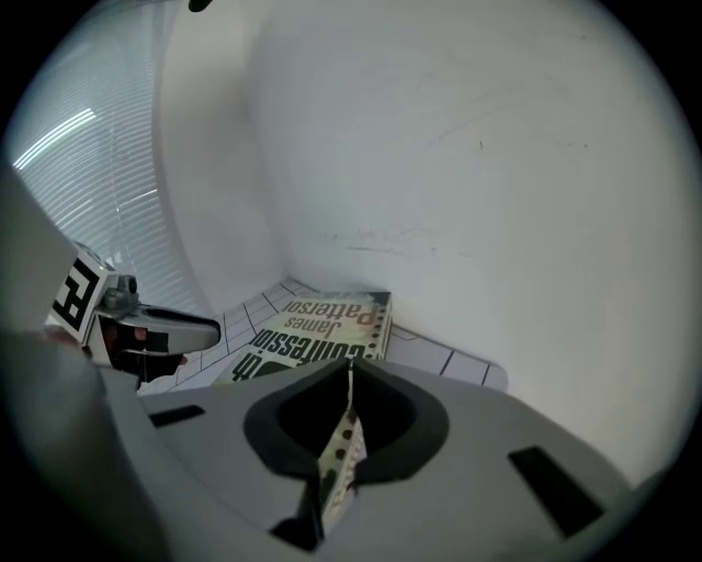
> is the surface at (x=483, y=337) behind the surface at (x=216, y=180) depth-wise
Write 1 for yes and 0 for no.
0
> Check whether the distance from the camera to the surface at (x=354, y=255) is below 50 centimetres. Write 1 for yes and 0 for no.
1
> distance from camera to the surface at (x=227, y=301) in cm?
42.6
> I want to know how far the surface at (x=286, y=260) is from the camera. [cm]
49.5
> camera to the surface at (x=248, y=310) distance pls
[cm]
41.3
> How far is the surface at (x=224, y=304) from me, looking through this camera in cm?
42.0
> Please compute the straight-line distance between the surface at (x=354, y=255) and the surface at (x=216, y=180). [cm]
45.5
